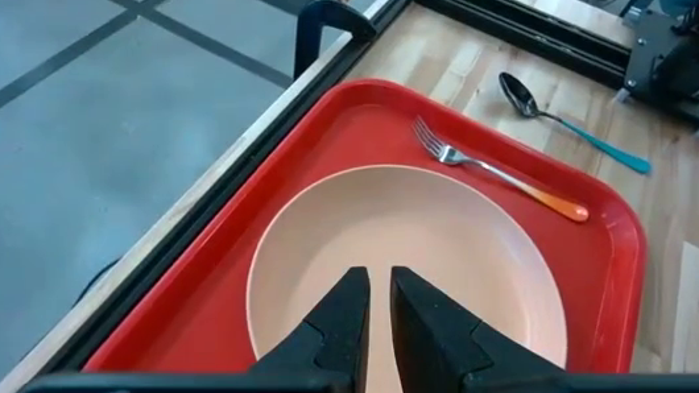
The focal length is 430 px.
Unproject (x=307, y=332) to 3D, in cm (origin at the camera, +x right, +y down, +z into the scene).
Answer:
(-0.7, 2.2, 6.9)

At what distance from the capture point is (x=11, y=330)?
109.1 centimetres

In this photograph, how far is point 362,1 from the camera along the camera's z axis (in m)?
2.123

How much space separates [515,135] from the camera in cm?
50.7

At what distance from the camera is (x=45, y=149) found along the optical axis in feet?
4.657

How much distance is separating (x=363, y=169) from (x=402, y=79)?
19.1cm

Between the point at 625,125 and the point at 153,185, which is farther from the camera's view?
the point at 153,185

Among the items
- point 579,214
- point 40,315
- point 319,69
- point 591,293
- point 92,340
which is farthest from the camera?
point 40,315

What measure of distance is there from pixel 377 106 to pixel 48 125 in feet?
4.806

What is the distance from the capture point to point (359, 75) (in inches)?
20.75

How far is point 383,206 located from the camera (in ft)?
1.332

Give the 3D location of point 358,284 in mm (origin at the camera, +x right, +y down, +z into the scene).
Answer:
(2, 19, 94)

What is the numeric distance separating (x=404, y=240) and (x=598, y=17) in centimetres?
53.1

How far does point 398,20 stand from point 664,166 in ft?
1.254

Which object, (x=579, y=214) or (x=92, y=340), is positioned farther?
(x=579, y=214)

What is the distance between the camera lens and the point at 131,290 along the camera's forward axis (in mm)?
328

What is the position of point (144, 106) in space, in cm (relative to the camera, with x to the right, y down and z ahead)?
(-76.0, -33.4, 157.9)

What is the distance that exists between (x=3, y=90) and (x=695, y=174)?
1995 mm

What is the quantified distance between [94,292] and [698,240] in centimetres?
58.6

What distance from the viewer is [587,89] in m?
0.573

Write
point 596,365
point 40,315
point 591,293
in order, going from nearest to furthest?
point 596,365 → point 591,293 → point 40,315

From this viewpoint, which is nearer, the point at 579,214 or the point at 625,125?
the point at 579,214

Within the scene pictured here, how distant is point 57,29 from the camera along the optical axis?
175.5 centimetres
